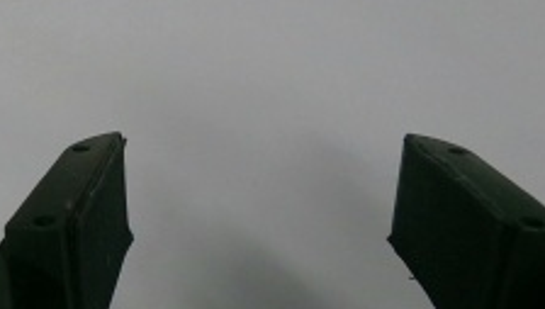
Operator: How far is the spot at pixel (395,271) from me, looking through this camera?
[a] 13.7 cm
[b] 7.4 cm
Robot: a
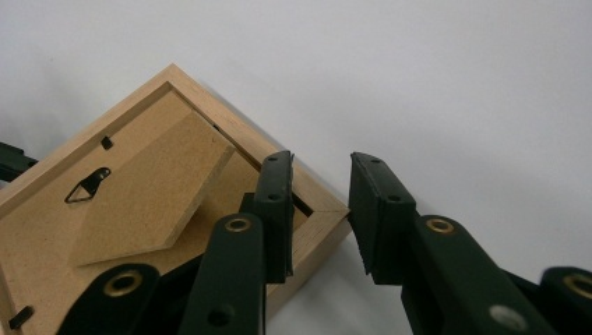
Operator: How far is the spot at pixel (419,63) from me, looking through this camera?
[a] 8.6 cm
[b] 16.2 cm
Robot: b
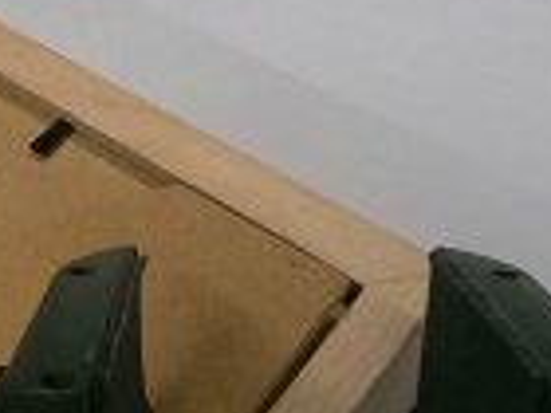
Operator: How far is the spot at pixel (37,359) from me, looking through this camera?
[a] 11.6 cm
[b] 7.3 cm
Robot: b
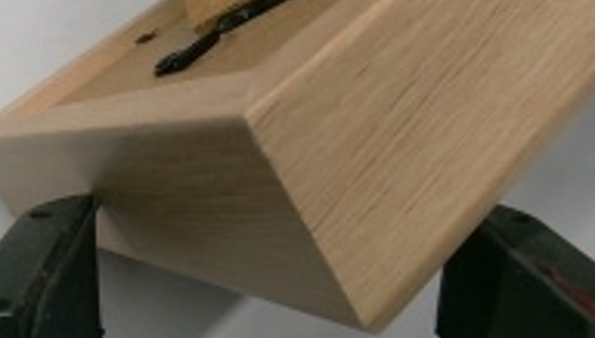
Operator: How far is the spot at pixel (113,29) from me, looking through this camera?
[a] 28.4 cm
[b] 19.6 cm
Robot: b
